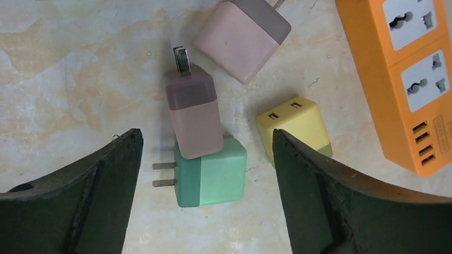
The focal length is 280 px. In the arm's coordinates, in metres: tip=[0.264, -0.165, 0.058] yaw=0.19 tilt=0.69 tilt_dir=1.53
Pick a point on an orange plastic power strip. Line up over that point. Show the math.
Orange plastic power strip: at (402, 54)
Going straight down, the gripper lands at: (205, 134)
Gap right in the picture ~ 0.132 m
Gap up in the picture ~ 0.043 m
Picture right, in the arm's axes = (cos(yaw), sin(yaw)) = (cos(0.19), sin(0.19)) = (0.982, 0.189)
Picture up, in the arm's axes = (-sin(yaw), cos(yaw)) = (-0.189, 0.982)
Move = gap right * picture right + gap up * picture up = 0.132 * (0.982, 0.189) + 0.043 * (-0.189, 0.982) = (0.121, 0.067) m
Target = tip + move = (0.264, -0.165) + (0.121, 0.067) = (0.385, -0.098) m
Length of the move = sqrt(0.121**2 + 0.067**2) = 0.138 m
Lined up before moving (within 0.02 m)? 0.138 >= 0.02, so no
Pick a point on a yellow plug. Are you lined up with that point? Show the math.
Yellow plug: at (295, 117)
Going straight down, the gripper lands at: (205, 134)
Gap right in the picture ~ 0.063 m
Gap up in the picture ~ 0.002 m
Picture right, in the arm's axes = (cos(yaw), sin(yaw)) = (cos(0.19), sin(0.19)) = (0.982, 0.189)
Picture up, in the arm's axes = (-sin(yaw), cos(yaw)) = (-0.189, 0.982)
Move = gap right * picture right + gap up * picture up = 0.063 * (0.982, 0.189) + 0.002 * (-0.189, 0.982) = (0.061, 0.014) m
Target = tip + move = (0.264, -0.165) + (0.061, 0.014) = (0.325, -0.151) m
Length of the move = sqrt(0.061**2 + 0.014**2) = 0.063 m
Lined up (within 0.02 m)? 0.063 >= 0.02, so no
